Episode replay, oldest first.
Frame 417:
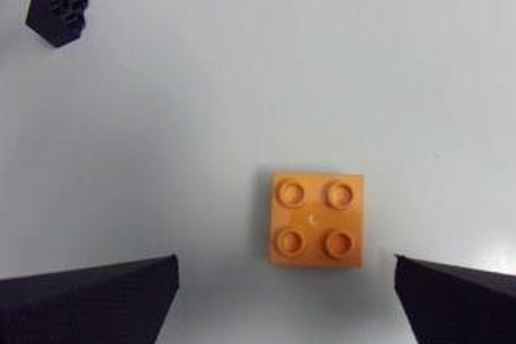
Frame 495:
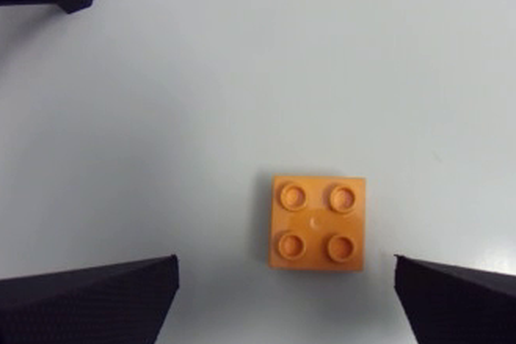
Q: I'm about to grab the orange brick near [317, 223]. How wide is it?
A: 0.031 meters
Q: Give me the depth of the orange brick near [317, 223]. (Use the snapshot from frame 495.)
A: 0.117 meters
